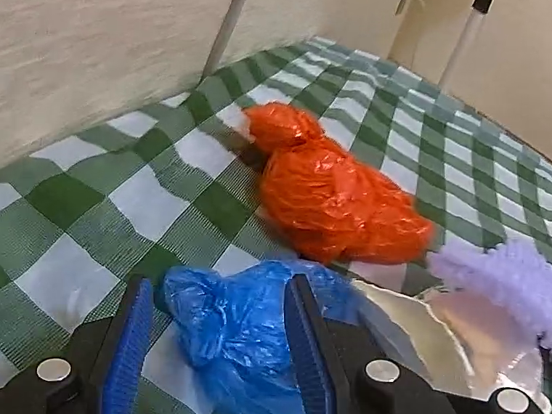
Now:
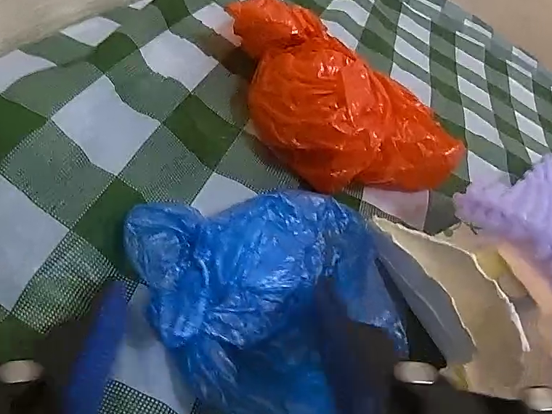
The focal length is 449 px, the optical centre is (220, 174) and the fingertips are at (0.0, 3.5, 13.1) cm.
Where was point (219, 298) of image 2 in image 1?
[234, 333]
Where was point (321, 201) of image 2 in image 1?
[312, 266]
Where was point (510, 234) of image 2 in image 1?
[472, 286]
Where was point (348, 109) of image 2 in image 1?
[337, 198]
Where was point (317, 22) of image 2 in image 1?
[317, 124]
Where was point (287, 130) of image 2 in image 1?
[290, 213]
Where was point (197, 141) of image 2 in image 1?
[218, 218]
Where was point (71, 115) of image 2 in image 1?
[123, 194]
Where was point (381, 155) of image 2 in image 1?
[364, 234]
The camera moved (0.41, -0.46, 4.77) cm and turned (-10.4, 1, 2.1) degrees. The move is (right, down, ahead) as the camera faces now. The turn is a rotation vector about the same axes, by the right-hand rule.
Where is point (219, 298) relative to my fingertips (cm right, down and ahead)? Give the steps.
Match in image 1: (234, 333)
Lens distortion: too large to triangulate
Depth ~ 12.1 cm
Right of the camera = (x - centre x) * depth / focal length = (219 - 220) * 12.1 / 449 = 0.0 cm
Down from the camera = (y - centre y) * depth / focal length = (298 - 174) * 12.1 / 449 = 3.3 cm
Offset = (right, down, depth) - fingertips = (0.0, 3.3, 12.1) - (0.0, 3.5, 13.1) = (0.0, -0.2, -1.0) cm
If I closed now, would that point be between the fingertips? yes
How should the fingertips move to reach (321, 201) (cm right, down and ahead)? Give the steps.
Match in image 1: (312, 266)
Lens distortion: too large to triangulate
Depth ~ 14.3 cm
Right of the camera = (x - centre x) * depth / focal length = (321 - 220) * 14.3 / 449 = 3.2 cm
Down from the camera = (y - centre y) * depth / focal length = (201 - 174) * 14.3 / 449 = 0.9 cm
Offset = (right, down, depth) - fingertips = (3.2, 0.9, 14.3) - (0.0, 3.5, 13.1) = (3.2, -2.6, 1.2) cm
If I closed now, would that point be between the fingertips? no
